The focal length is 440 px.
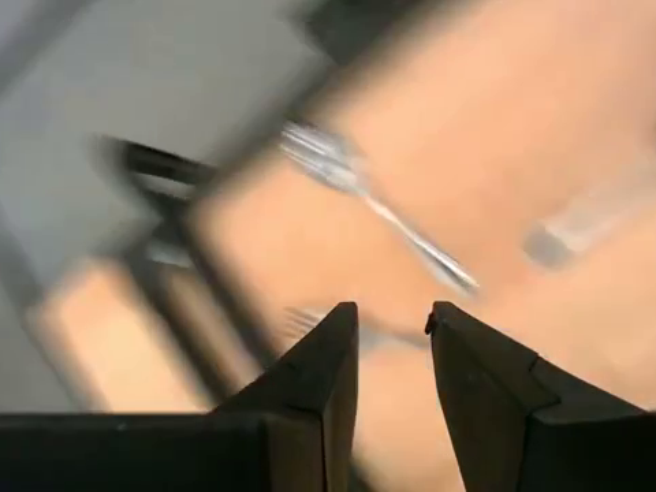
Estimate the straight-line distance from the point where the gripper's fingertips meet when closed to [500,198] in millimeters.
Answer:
250

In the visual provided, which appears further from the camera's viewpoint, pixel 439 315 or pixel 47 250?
pixel 47 250

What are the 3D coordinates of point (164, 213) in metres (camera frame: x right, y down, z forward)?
(-0.133, -0.026, 0.370)

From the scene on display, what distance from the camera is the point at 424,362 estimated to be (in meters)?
0.34

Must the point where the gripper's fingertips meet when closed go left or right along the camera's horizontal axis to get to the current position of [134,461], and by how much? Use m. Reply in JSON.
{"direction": "left", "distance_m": 0.032}

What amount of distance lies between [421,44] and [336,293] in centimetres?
20.4

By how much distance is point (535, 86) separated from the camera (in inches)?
12.40

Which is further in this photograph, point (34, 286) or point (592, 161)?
point (34, 286)

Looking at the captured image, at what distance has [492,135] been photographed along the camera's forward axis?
32.4 cm

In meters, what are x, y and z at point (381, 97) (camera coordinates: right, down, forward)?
(0.043, -0.116, 0.345)

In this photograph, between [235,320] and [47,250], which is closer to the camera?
[235,320]

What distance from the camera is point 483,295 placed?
32.9 cm

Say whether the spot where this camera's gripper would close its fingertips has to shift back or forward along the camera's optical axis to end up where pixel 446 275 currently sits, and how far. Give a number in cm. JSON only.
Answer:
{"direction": "forward", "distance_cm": 22.7}

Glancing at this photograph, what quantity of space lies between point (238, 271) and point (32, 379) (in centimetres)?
151.9

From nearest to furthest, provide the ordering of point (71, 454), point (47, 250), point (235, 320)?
point (71, 454) < point (235, 320) < point (47, 250)

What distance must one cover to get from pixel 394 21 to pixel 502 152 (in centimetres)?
12.7

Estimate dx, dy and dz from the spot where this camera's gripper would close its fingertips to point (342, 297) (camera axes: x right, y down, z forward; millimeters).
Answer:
(-4, 21, 250)

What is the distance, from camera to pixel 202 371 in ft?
1.24

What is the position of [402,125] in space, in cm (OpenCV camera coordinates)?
(5.8, -9.4, 34.2)

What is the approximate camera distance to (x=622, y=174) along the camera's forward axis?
0.30 metres

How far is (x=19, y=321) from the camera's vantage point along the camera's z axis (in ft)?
5.01

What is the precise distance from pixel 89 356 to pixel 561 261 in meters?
0.41

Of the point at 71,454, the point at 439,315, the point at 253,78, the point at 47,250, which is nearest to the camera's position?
the point at 71,454

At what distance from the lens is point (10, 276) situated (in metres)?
1.53

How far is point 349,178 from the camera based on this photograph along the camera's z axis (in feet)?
1.15

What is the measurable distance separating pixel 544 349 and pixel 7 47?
72.93 inches

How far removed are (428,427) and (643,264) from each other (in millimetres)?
198
